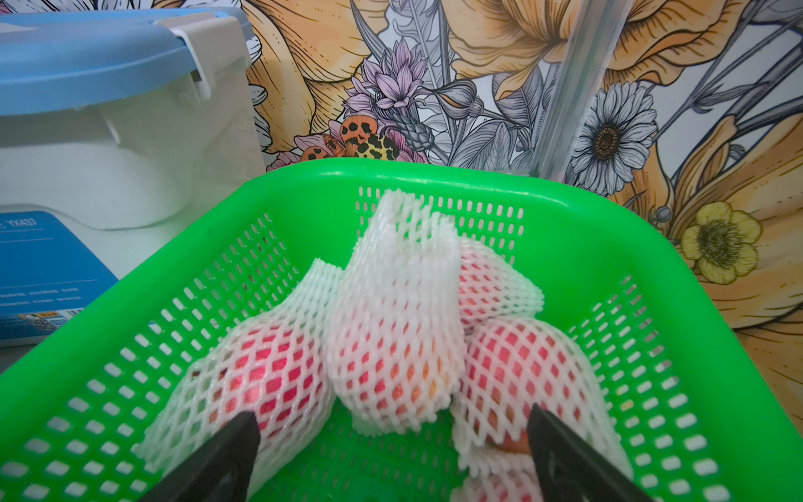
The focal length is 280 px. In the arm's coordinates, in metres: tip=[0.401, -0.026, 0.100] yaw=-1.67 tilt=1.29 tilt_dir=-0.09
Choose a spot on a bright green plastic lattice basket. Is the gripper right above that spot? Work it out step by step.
Bright green plastic lattice basket: pixel (391, 174)
Spot straight below the gripper: (400, 487)
Offset right in the picture ≈ -0.005 m
Offset up in the picture ≈ 0.169 m
Picture right, in the arm's axes = (cos(yaw), sin(yaw)) = (cos(-1.67), sin(-1.67)) = (-0.099, -0.995)
Picture up, in the arm's axes = (-sin(yaw), cos(yaw)) = (0.995, -0.099)
Move = offset right × picture right + offset up × picture up = -0.005 × (-0.099, -0.995) + 0.169 × (0.995, -0.099) = (0.169, -0.012) m
New position = tip + move = (0.401, -0.026) + (0.169, -0.012) = (0.570, -0.038) m
Length of the move = √(0.169² + (-0.012)²) = 0.169 m
Lined up (within 0.02 m)? 0.169 ≥ 0.02, so no
